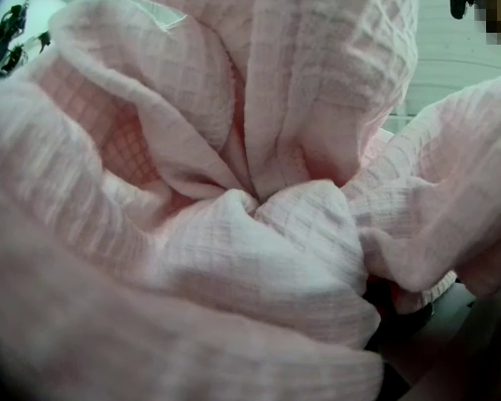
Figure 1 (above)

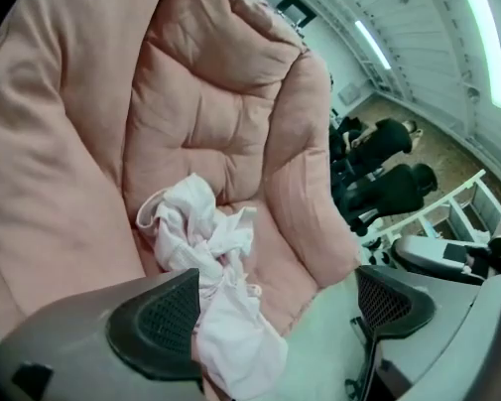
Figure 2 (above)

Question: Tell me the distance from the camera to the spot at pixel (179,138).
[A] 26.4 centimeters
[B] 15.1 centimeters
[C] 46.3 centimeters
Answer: A

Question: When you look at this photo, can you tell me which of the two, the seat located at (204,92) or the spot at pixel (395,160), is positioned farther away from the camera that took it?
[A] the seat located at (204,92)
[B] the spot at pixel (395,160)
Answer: B

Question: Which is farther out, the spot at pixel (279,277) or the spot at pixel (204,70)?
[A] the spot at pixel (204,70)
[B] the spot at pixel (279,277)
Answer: B

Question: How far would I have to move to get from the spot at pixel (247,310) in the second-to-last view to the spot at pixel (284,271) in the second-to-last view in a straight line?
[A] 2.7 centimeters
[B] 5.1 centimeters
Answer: A

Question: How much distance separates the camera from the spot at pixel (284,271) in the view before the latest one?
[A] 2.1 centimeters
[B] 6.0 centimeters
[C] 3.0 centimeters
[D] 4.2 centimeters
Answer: B

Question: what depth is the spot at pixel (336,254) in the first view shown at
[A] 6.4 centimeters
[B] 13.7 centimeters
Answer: A

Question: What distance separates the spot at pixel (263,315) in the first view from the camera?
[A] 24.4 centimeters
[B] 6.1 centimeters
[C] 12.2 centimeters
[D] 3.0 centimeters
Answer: B

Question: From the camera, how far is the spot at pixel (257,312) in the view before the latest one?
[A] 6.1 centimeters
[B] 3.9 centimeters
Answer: A

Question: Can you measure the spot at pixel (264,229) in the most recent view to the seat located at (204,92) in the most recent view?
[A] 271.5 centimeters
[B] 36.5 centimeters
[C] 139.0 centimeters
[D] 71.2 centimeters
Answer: B

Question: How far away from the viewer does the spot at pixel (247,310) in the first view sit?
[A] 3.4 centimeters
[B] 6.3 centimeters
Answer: B

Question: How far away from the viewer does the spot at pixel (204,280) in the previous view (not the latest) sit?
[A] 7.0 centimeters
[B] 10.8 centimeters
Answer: A

